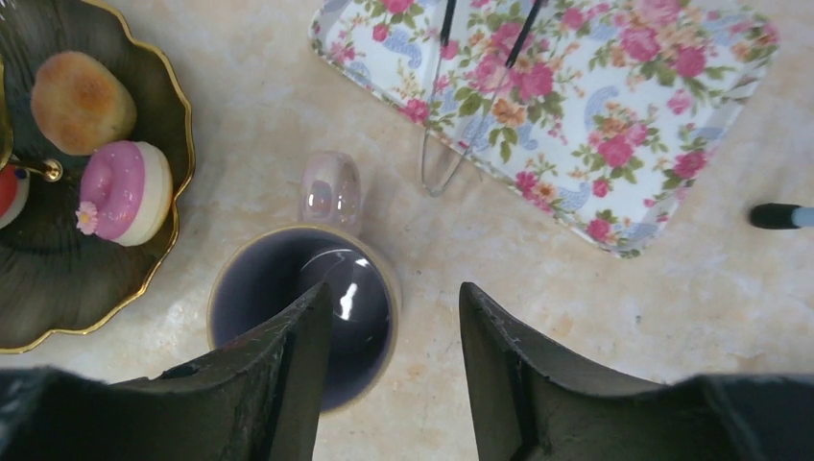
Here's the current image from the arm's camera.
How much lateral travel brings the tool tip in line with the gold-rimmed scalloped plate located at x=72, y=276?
I'd say 0.24 m to the left.
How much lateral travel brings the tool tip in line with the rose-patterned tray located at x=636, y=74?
I'd say 0.18 m to the right.
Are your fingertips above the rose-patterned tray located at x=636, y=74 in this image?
No.
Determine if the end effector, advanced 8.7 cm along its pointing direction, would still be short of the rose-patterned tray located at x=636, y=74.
yes
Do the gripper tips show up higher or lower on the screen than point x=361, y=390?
In the 2D image, the gripper tips appear higher than point x=361, y=390.
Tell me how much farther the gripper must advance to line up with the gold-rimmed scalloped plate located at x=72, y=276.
0.09 m more.
